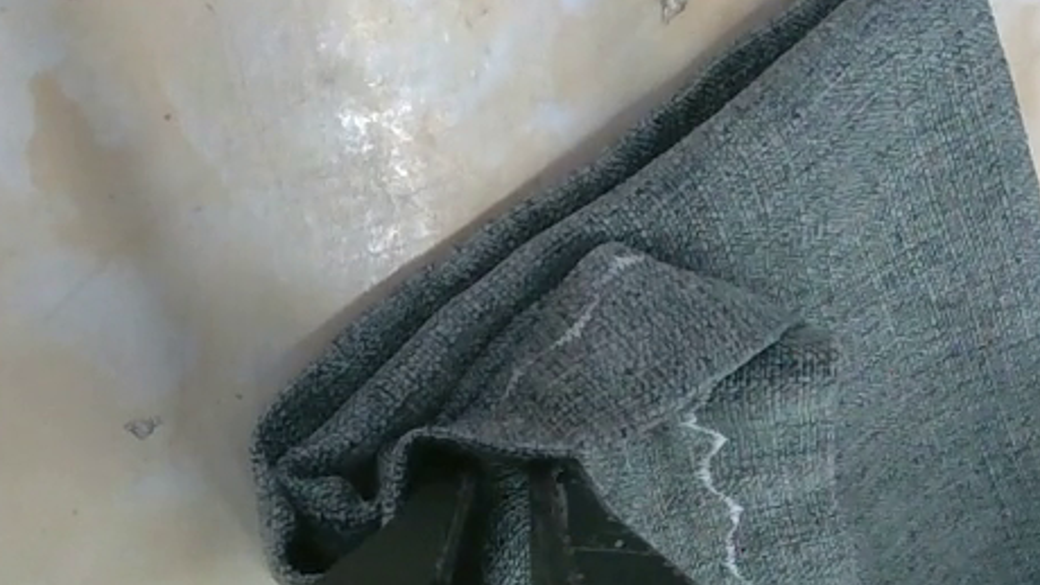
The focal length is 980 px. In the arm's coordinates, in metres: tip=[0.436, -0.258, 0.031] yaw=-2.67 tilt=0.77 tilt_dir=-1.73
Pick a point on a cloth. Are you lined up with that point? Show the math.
Cloth: pixel (747, 321)
Going straight down, the gripper lands at: (506, 458)
Error right in the picture: about 0.042 m
Error up in the picture: about 0.018 m
Picture right, in the arm's axes = (cos(yaw), sin(yaw)) = (cos(-2.67), sin(-2.67)) = (-0.891, -0.454)
Picture up, in the arm's axes = (-sin(yaw), cos(yaw)) = (0.454, -0.891)
Move = error right * picture right + error up * picture up = 0.042 * (-0.891, -0.454) + 0.018 * (0.454, -0.891) = (-0.029, -0.035) m
Goal = tip + move = (0.436, -0.258) + (-0.029, -0.035) = (0.407, -0.293) m
Length of the move = sqrt((-0.029)^2 + (-0.035)^2) = 0.045 m
Lined up (within 0.02 m)? 0.045 >= 0.02, so no
